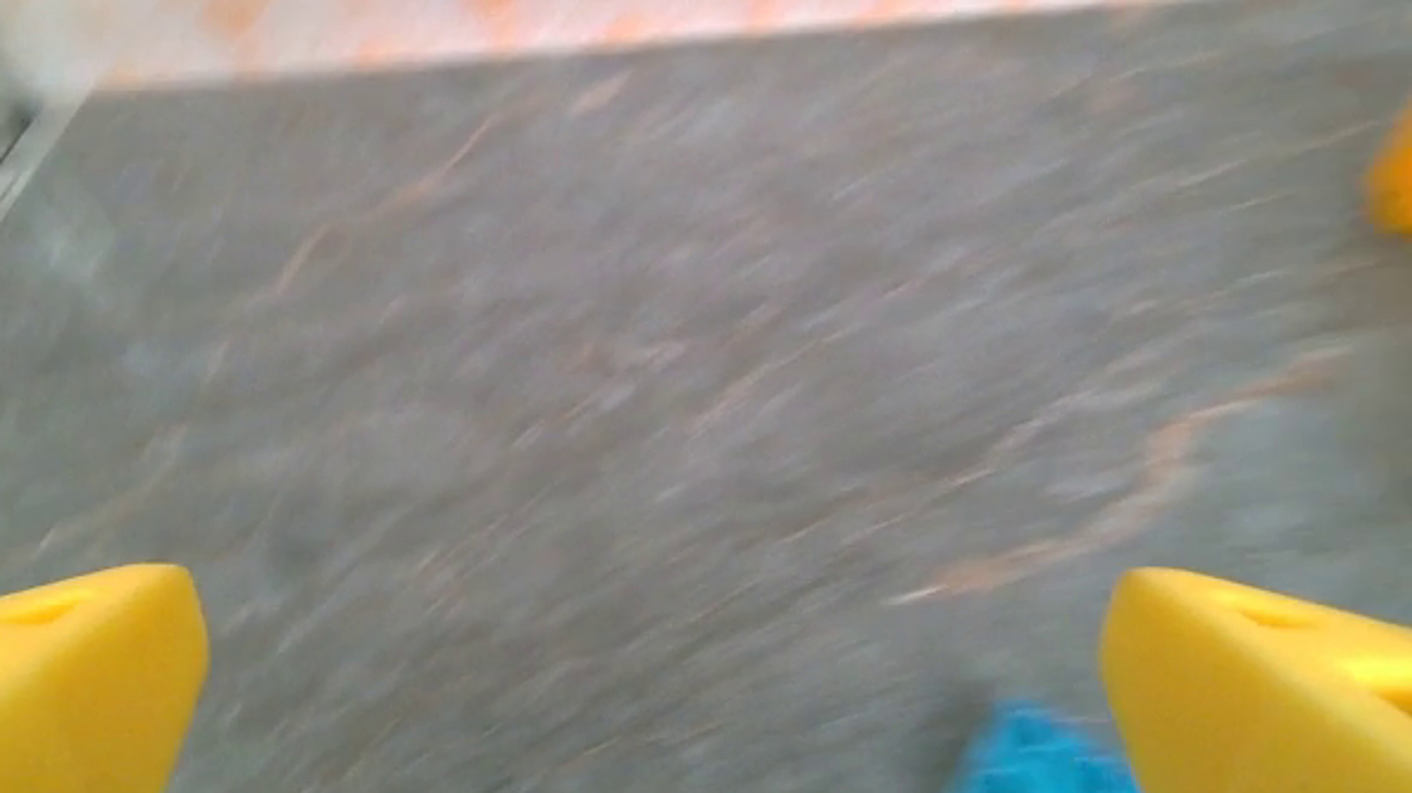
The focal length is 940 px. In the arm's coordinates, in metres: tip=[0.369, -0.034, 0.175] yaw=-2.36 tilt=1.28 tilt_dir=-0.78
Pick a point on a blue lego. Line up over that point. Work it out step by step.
Blue lego: pixel (1034, 775)
Going straight down, the gripper lands: below the picture
Error right in the picture ≈ 0.080 m
Error up in the picture ≈ 0.032 m
Picture right, in the arm's axes = (cos(yaw), sin(yaw)) = (cos(-2.36), sin(-2.36)) = (-0.710, -0.704)
Picture up, in the arm's axes = (-sin(yaw), cos(yaw)) = (0.704, -0.710)
Move = error right × picture right + error up × picture up = 0.080 × (-0.710, -0.704) + 0.032 × (0.704, -0.710) = (-0.034, -0.079) m
Target = tip + move = (0.369, -0.034) + (-0.034, -0.079) = (0.335, -0.113) m
Length of the move = √((-0.034)² + (-0.079)²) = 0.086 m
Lined up before moving (within 0.02 m)? 0.086 ≥ 0.02, so no
